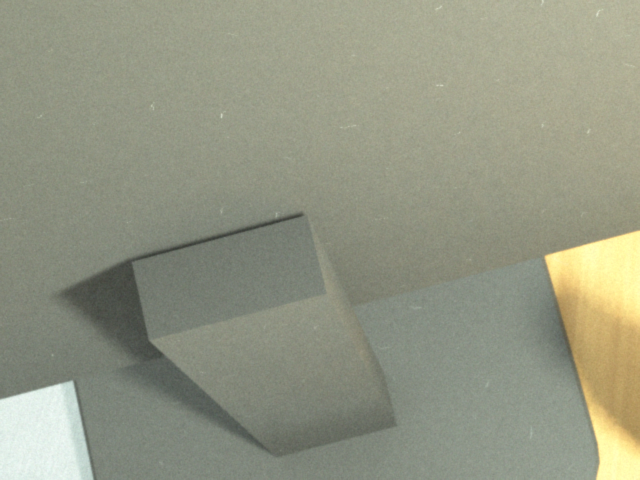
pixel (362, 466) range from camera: 79.9 centimeters
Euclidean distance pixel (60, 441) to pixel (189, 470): 6.4 centimeters
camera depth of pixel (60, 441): 82.8 centimeters
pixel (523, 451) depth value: 79.2 centimeters
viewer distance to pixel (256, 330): 56.5 centimeters
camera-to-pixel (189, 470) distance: 80.7 centimeters
